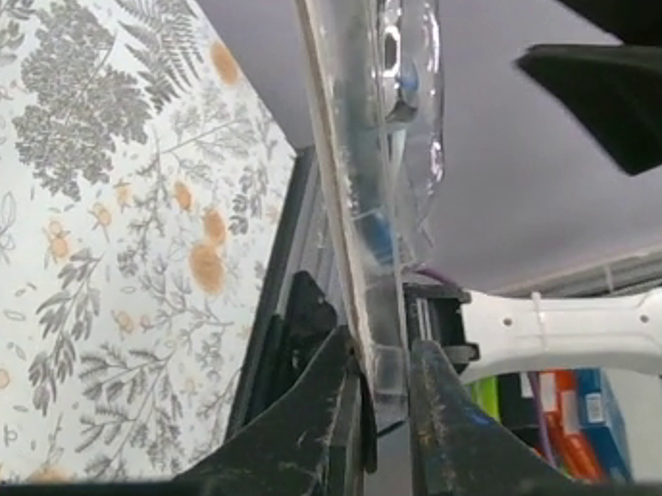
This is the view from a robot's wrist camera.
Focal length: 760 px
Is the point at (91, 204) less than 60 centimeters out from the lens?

yep

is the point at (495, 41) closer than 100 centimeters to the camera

yep

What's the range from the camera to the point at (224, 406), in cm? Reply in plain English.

The picture puts the point at (224, 406) at a depth of 54.0 centimeters.

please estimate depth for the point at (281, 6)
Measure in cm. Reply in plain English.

The point at (281, 6) has a depth from the camera of 71.6 centimeters.

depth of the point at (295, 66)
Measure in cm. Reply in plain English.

From the viewpoint of this photo, the point at (295, 66) is 75.7 centimeters away.

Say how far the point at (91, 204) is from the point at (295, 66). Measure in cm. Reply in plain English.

A string stretched from the point at (91, 204) to the point at (295, 66) would measure 33.8 centimeters.

